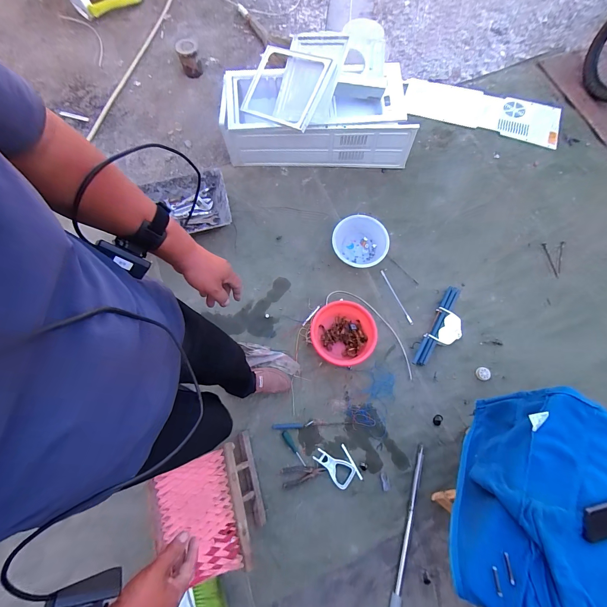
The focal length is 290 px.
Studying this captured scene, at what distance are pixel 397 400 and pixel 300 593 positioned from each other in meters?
0.735

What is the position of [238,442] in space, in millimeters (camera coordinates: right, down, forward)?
(-254, 544, 1138)

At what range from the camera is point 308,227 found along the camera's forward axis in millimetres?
1436

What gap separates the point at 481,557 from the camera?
63.0cm

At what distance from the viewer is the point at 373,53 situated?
1294 mm

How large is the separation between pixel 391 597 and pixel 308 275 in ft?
3.984

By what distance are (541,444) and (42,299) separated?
92.0 centimetres

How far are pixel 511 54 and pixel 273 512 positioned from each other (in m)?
2.406

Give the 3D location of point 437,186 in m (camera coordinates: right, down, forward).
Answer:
(0.652, -0.565, 1.413)

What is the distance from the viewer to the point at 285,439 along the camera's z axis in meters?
1.136

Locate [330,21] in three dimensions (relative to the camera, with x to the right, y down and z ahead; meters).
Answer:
(0.191, -2.016, 2.086)

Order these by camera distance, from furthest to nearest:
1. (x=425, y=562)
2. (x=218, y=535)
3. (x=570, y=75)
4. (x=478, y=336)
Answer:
(x=570, y=75)
(x=478, y=336)
(x=425, y=562)
(x=218, y=535)

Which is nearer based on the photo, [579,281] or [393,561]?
[393,561]

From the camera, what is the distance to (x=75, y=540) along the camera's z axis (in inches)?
42.46

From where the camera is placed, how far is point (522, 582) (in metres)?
0.592

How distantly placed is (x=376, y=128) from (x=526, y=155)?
728 millimetres

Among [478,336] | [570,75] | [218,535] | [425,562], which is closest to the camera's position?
[218,535]

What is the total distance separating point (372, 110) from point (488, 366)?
1215 millimetres

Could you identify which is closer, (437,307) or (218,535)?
(218,535)

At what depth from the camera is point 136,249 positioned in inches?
16.90

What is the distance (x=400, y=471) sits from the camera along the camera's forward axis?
3.553ft

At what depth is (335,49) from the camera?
3.960 feet

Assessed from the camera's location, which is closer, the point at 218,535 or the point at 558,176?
the point at 218,535
